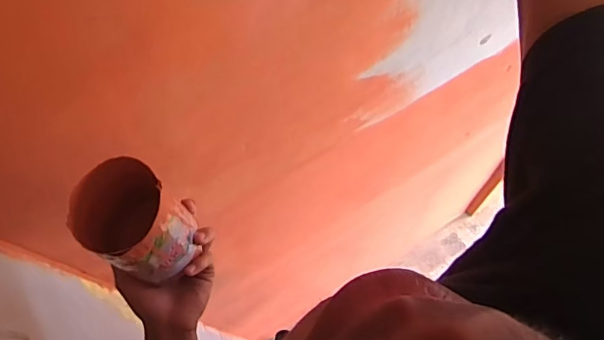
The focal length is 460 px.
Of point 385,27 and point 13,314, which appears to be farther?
point 385,27

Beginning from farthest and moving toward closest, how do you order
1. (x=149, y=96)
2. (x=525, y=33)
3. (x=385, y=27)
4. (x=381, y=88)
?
(x=381, y=88) → (x=385, y=27) → (x=149, y=96) → (x=525, y=33)

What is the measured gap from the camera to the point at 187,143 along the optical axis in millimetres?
625

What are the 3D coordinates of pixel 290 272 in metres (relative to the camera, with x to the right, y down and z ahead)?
(-0.043, 0.363, 1.651)

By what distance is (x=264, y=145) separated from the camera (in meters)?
0.739

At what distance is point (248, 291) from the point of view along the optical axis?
169.1cm

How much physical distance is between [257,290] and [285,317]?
17.5 cm

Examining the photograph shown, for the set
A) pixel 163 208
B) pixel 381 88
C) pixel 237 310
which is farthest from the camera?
pixel 237 310

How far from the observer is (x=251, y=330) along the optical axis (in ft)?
5.769

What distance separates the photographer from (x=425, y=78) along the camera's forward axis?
86.7 cm

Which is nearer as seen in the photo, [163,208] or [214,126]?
[163,208]

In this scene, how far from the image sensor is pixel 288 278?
1.667m

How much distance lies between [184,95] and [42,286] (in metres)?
0.323

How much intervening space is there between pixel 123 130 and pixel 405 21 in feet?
1.423

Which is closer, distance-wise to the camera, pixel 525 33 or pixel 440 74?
pixel 525 33

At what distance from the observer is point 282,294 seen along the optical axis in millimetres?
1707

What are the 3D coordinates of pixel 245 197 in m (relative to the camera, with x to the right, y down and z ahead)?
(-0.107, 0.053, 0.883)

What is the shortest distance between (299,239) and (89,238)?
1.170 m

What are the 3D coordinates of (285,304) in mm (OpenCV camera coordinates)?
(-63, 502, 1747)

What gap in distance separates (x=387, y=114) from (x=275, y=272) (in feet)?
2.969

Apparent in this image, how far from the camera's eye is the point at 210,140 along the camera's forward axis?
2.157 feet

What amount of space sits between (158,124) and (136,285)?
190 mm

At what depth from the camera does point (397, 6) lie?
0.659m
